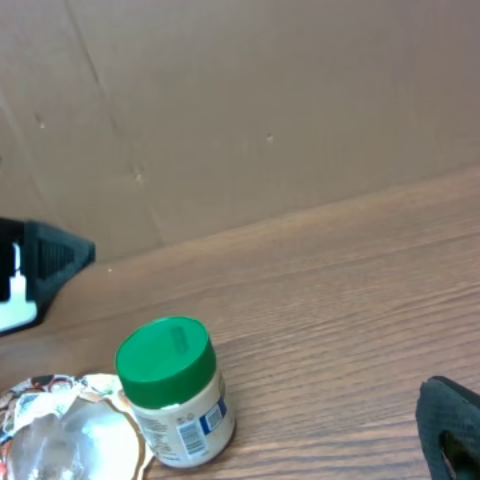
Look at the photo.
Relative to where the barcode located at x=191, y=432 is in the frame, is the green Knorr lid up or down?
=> Up
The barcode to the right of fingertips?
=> No
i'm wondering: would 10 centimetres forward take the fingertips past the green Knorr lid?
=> No
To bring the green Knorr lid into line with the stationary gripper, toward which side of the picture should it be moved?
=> Right
